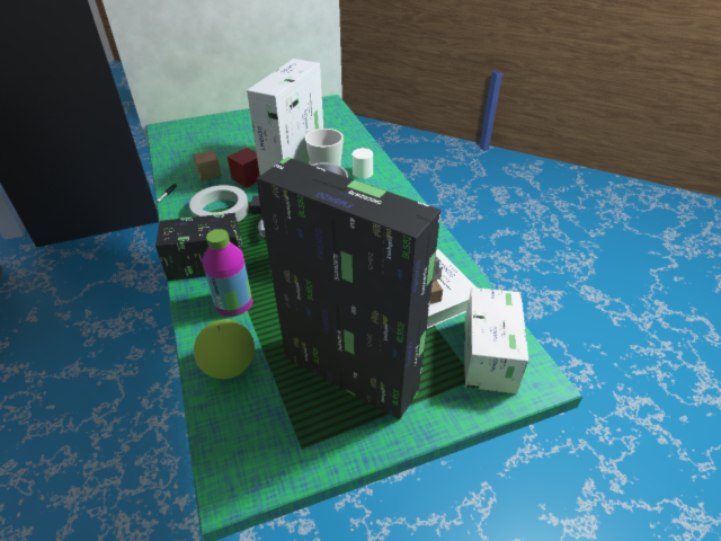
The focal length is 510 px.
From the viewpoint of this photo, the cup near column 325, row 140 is 106.9 cm away.
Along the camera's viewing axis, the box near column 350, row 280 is 55.0 cm out.
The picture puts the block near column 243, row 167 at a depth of 103.7 cm.
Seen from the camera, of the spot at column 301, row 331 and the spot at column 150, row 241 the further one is the spot at column 150, row 241.
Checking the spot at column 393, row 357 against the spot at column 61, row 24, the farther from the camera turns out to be the spot at column 61, row 24.
